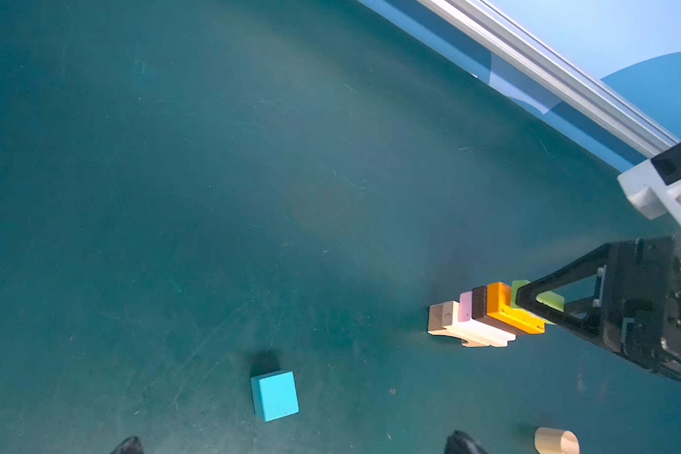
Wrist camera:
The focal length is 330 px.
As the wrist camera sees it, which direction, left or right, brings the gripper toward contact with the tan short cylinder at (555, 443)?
Right.
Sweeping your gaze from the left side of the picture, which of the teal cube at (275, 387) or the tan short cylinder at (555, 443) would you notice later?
The tan short cylinder.
